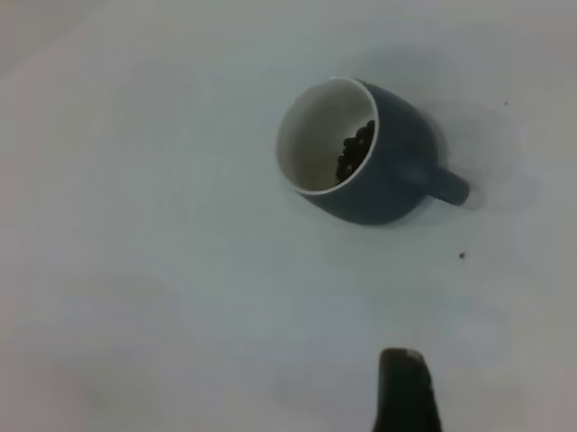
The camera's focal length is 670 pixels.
Query: Would the surface at x=530, y=347 be more than 600 mm from the camera in this shot?
Result: no
Query: Determine whether the surface at x=403, y=226 or the surface at x=538, y=332 is closer to the camera.
Result: the surface at x=538, y=332
Query: If you measured straight from the surface at x=538, y=332 to the surface at x=377, y=158 with a ruler, what would you get?
Result: 140 mm
